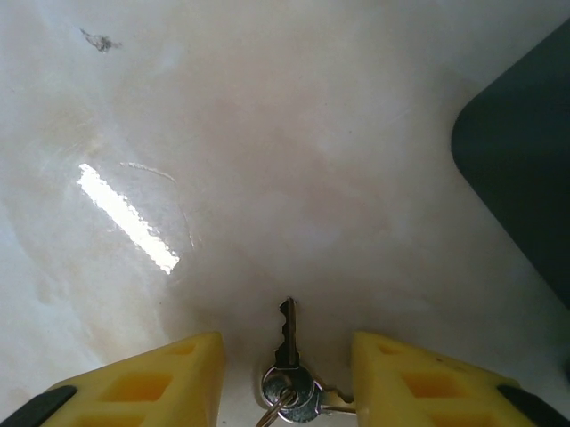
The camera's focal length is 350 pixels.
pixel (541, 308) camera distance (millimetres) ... 90
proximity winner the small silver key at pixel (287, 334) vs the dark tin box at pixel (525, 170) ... dark tin box
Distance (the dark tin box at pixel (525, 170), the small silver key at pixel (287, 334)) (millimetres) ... 64
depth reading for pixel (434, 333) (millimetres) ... 92
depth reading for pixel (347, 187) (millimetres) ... 86
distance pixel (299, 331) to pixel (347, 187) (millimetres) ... 40
